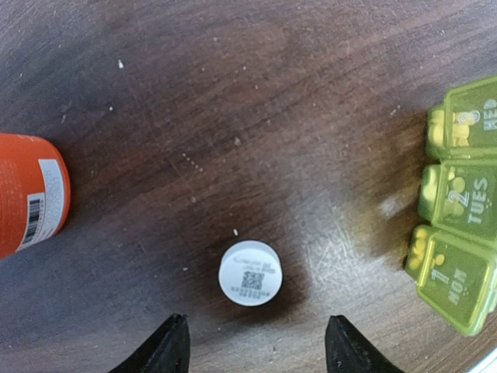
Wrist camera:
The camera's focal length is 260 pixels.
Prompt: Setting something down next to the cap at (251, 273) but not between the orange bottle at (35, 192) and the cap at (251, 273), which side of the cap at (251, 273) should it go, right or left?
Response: right

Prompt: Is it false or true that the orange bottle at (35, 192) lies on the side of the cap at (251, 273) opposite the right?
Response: true

